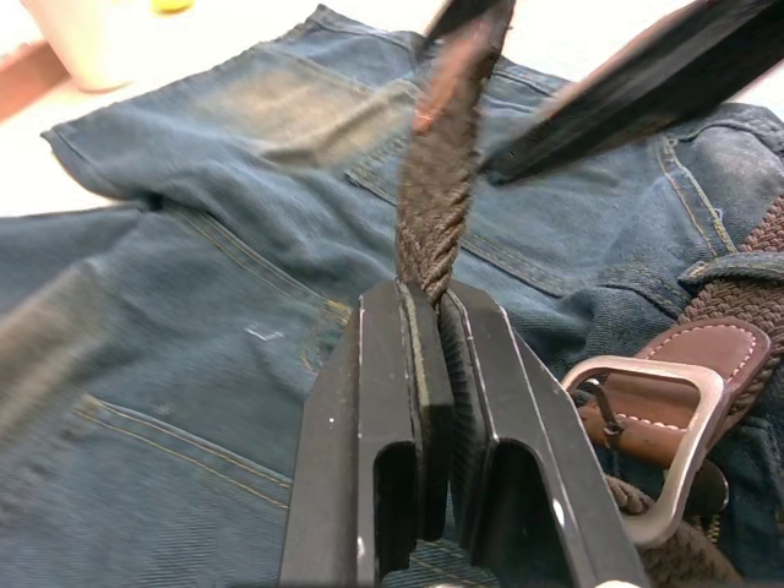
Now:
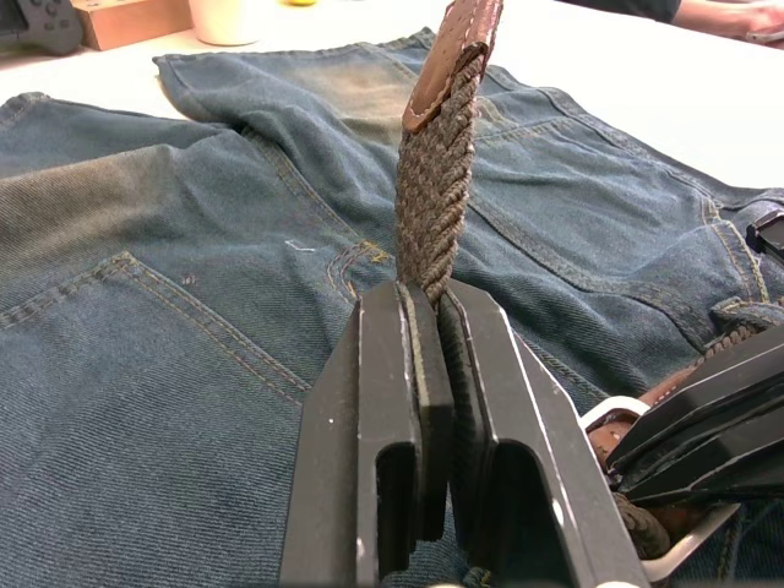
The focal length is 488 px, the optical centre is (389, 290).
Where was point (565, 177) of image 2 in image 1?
hidden
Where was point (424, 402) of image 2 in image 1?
on the gripper
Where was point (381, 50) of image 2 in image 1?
[280, 47]
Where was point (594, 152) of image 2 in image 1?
[532, 111]
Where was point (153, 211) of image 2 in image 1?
[99, 339]
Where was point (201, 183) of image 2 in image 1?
[139, 289]
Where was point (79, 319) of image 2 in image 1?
[63, 496]
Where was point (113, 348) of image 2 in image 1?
[110, 519]
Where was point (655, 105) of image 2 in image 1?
[577, 31]
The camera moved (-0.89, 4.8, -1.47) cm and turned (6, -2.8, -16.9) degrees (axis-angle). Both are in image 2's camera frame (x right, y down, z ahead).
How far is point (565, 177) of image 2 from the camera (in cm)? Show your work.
Same point in image 1: hidden, so can't triangulate
Estimated depth ≈ 31.2 cm
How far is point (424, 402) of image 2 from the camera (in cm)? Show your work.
Same point in image 1: it moves with the camera, so can't triangulate
Estimated depth ≈ 6.1 cm
